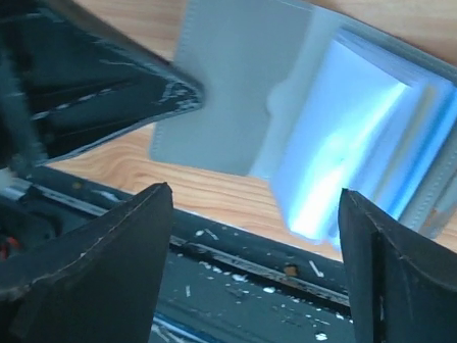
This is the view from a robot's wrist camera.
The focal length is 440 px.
- fingertips → the black base rail seen at (271, 294): 0.160 m
- the sleeves seen at (352, 139) fingertip range: 0.068 m
